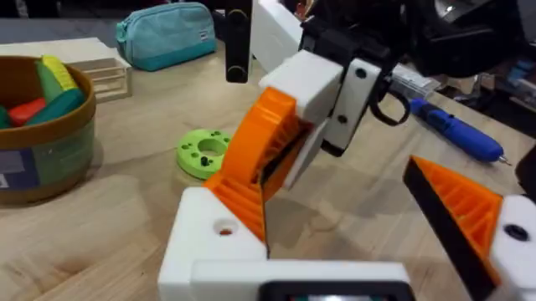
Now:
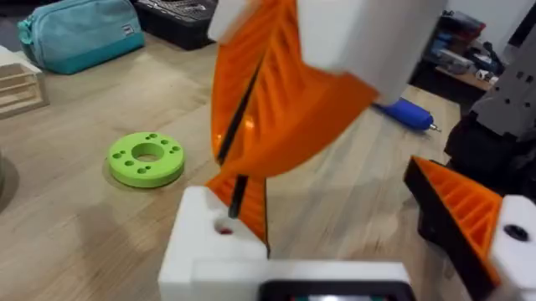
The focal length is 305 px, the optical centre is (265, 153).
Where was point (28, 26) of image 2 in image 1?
[124, 27]
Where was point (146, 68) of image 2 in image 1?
[216, 71]
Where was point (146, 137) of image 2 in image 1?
[211, 134]
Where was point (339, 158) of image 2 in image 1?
[394, 178]
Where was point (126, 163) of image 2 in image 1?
[192, 155]
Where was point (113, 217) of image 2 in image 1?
[176, 201]
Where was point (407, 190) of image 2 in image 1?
hidden
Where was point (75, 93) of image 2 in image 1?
[154, 88]
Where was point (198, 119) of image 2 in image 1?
hidden
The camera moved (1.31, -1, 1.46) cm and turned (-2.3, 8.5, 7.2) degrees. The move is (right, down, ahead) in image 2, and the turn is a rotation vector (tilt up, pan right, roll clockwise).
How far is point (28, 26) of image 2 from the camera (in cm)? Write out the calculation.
Same point in image 1: (124, 27)
Lens distortion: small
With the camera's turn undone = (124, 27) rotated by (2.3, -8.5, -7.2) degrees = (44, 24)
Shift in x = 44 − 28 = 16 px
Pixels from centre = 44 − 265 = -221 px
Depth = (focal length × move right − pixels from centre × move ahead) / shift = (305 × 1.31 − (-221) × 1.46) / 16 = (399.55 − (-322.66)) / 16 = 722.21 / 16 = 45.1 cm
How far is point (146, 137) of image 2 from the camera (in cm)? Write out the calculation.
Same point in image 1: (211, 134)
Lens distortion: small
With the camera's turn undone = (211, 134) rotated by (2.3, -8.5, -7.2) degrees = (160, 131)
Shift in x = 160 − 146 = 14 px
Pixels from centre = 160 − 265 = -105 px
Depth = (focal length × move right − pixels from centre × move ahead) / shift = (305 × 1.31 − (-105) × 1.46) / 14 = (399.55 − (-153.3)) / 14 = 552.85 / 14 = 39.5 cm
